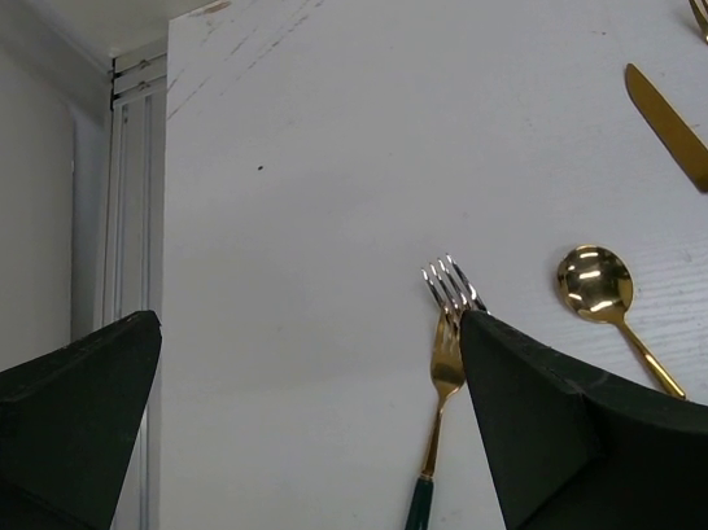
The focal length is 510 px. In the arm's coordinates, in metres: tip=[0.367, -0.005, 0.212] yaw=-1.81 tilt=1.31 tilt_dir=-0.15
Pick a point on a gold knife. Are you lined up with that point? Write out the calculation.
Gold knife: pixel (686, 148)
Spot straight below the gripper: (420, 405)
Offset right in the image ≈ 0.182 m
Offset up in the image ≈ 0.146 m
Image right, in the arm's axes = (cos(yaw), sin(yaw)) = (cos(-1.81), sin(-1.81)) = (-0.237, -0.972)
Image up, in the arm's axes = (-sin(yaw), cos(yaw)) = (0.972, -0.237)
Move = offset right * image right + offset up * image up = 0.182 * (-0.237, -0.972) + 0.146 * (0.972, -0.237) = (0.099, -0.212) m
New position = tip + move = (0.367, -0.005) + (0.099, -0.212) = (0.466, -0.217) m
Distance to move = sqrt(0.099^2 + (-0.212)^2) = 0.234 m
Lined up (within 0.02 m)? 0.234 >= 0.02, so no
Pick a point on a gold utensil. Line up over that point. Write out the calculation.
Gold utensil: pixel (455, 297)
Spot straight below the gripper: (420, 405)
Offset right in the image ≈ 0.030 m
Offset up in the image ≈ 0.068 m
Image right, in the arm's axes = (cos(yaw), sin(yaw)) = (cos(-1.81), sin(-1.81)) = (-0.237, -0.972)
Image up, in the arm's axes = (-sin(yaw), cos(yaw)) = (0.972, -0.237)
Move = offset right * image right + offset up * image up = 0.030 * (-0.237, -0.972) + 0.068 * (0.972, -0.237) = (0.059, -0.045) m
New position = tip + move = (0.367, -0.005) + (0.059, -0.045) = (0.426, -0.050) m
Distance to move = sqrt(0.059^2 + (-0.045)^2) = 0.074 m
Already lined up (within 0.02 m)? 0.074 >= 0.02, so no
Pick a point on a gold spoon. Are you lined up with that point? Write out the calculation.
Gold spoon: pixel (594, 277)
Spot straight below the gripper: (420, 405)
Offset right in the image ≈ 0.112 m
Offset up in the image ≈ 0.067 m
Image right, in the arm's axes = (cos(yaw), sin(yaw)) = (cos(-1.81), sin(-1.81)) = (-0.237, -0.972)
Image up, in the arm's axes = (-sin(yaw), cos(yaw)) = (0.972, -0.237)
Move = offset right * image right + offset up * image up = 0.112 * (-0.237, -0.972) + 0.067 * (0.972, -0.237) = (0.039, -0.125) m
New position = tip + move = (0.367, -0.005) + (0.039, -0.125) = (0.406, -0.130) m
Distance to move = sqrt(0.039^2 + (-0.125)^2) = 0.131 m
Lined up (within 0.02 m)? 0.131 >= 0.02, so no
